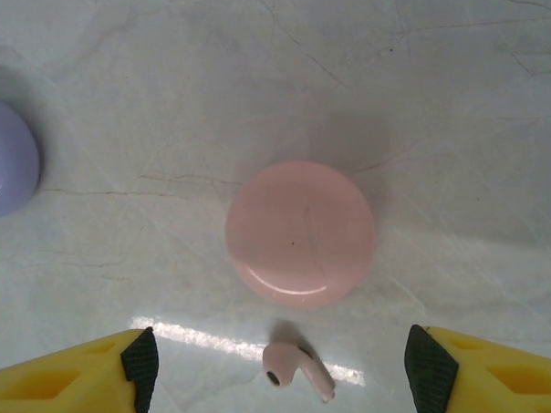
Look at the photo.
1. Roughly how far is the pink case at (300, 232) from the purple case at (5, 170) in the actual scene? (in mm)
approx 113 mm
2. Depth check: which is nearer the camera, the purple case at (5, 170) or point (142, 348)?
Point (142, 348) is nearer the lens.
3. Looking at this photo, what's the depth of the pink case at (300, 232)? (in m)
Depth: 0.111 m.
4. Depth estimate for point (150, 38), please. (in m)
Close to 0.130 m.
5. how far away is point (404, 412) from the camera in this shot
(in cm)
Its depth is about 13.7 cm.
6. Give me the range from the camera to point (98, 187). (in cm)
The camera is 14.4 cm from point (98, 187).
